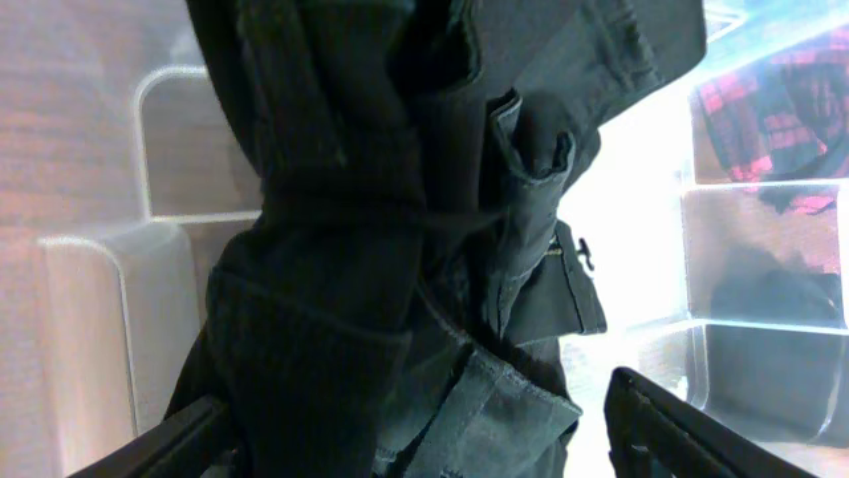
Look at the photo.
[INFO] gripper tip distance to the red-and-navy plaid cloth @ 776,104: 0.360 meters
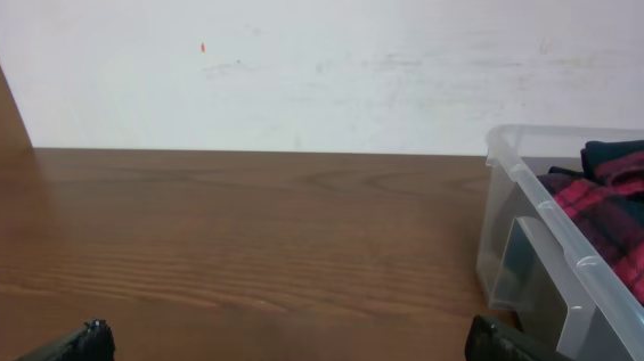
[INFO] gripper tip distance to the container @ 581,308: 0.180 meters
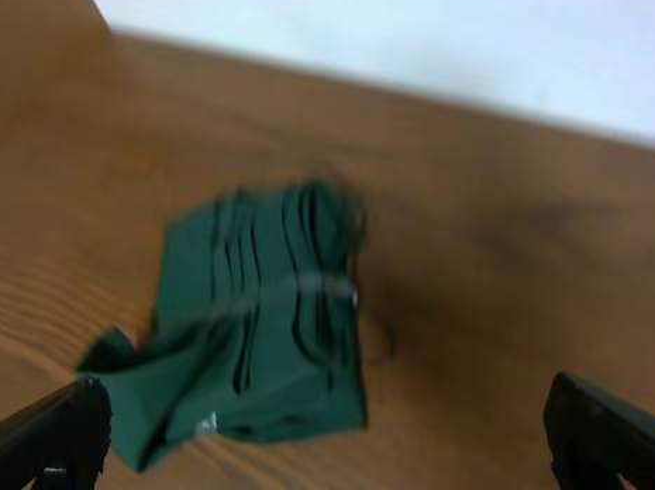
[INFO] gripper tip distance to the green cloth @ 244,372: 0.185 meters
